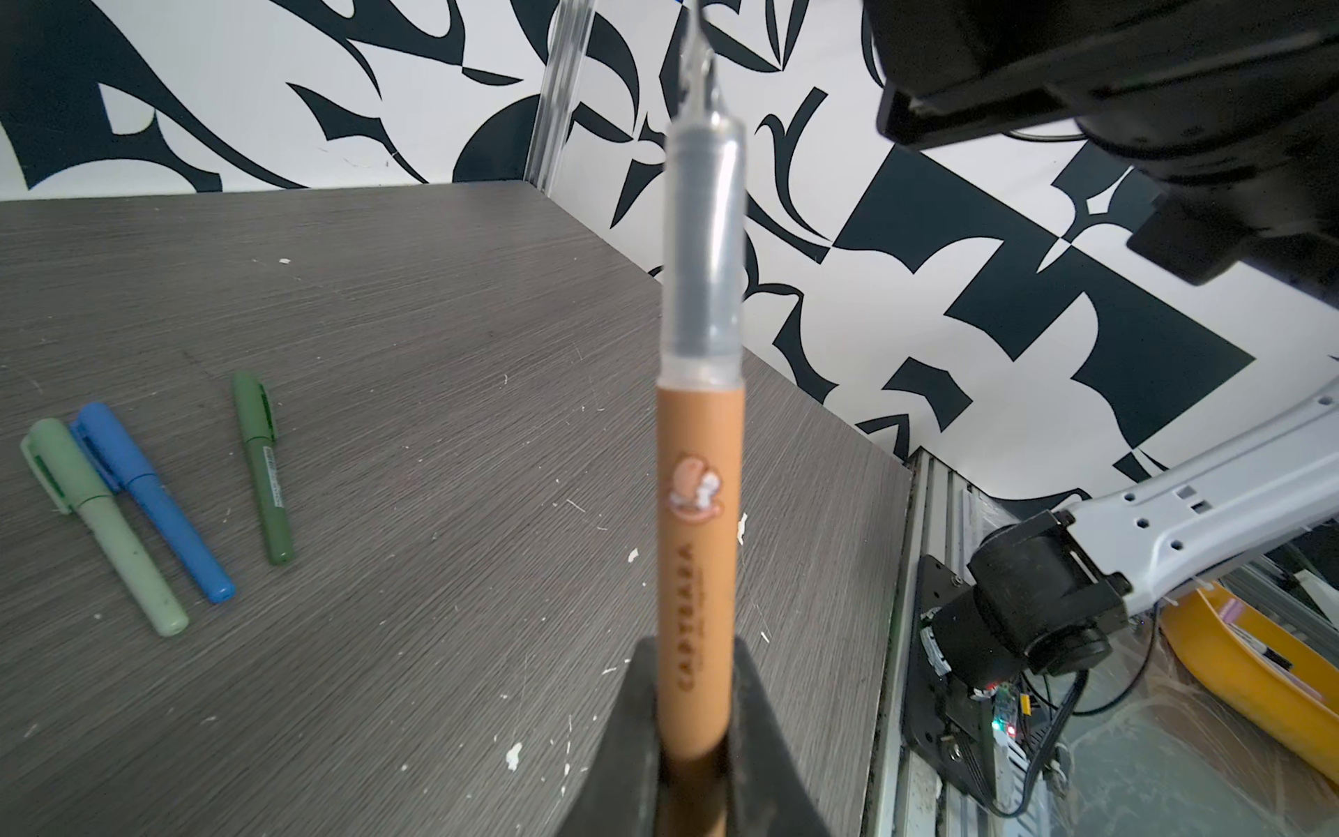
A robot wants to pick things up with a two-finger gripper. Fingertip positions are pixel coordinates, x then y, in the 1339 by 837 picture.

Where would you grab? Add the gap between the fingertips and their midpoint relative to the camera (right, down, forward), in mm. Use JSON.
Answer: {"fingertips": [[222, 470], [298, 456]], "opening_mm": 35, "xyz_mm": [-259, 36, 284]}

